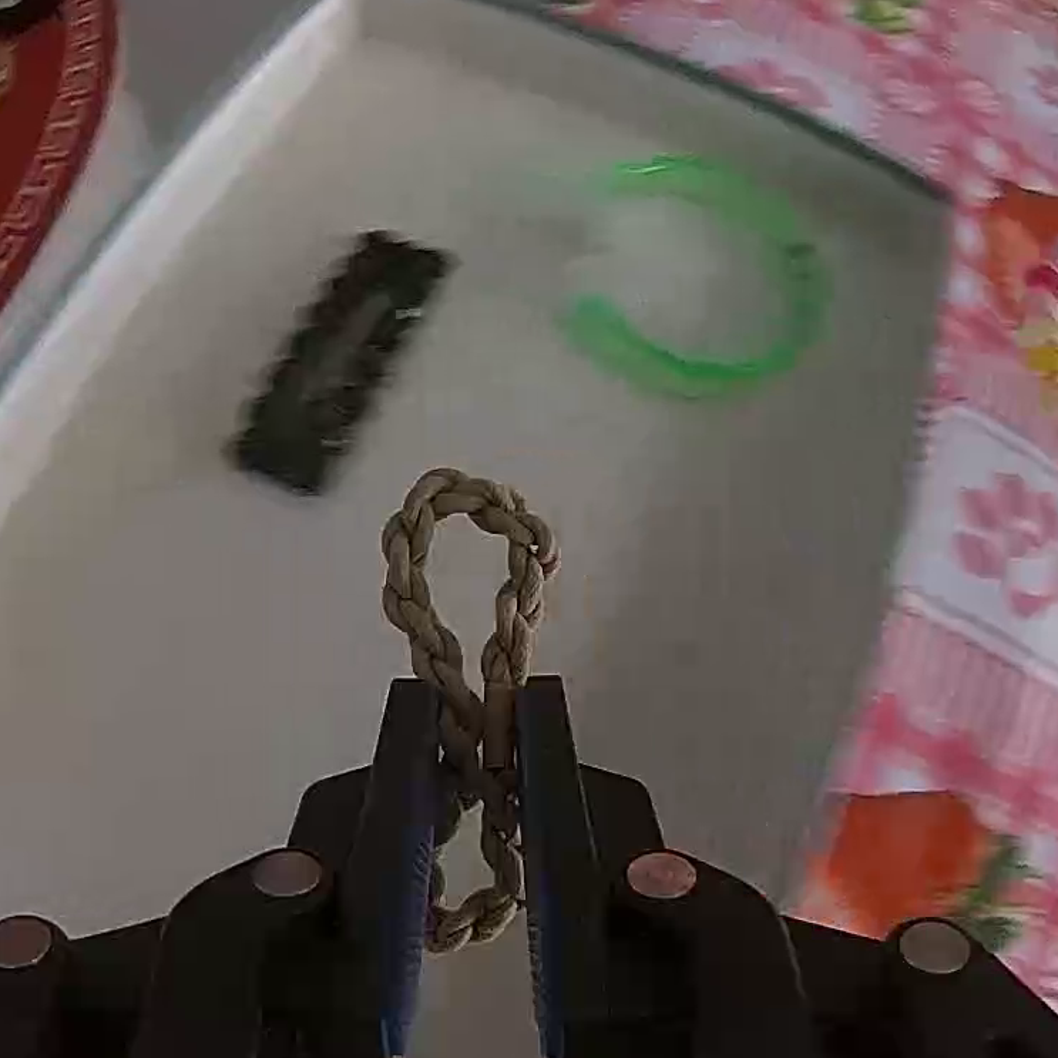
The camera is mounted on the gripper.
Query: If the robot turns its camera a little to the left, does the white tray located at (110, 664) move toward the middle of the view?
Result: yes
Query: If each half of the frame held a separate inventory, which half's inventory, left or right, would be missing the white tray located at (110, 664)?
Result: right
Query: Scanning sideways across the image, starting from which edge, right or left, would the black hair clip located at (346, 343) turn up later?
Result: right
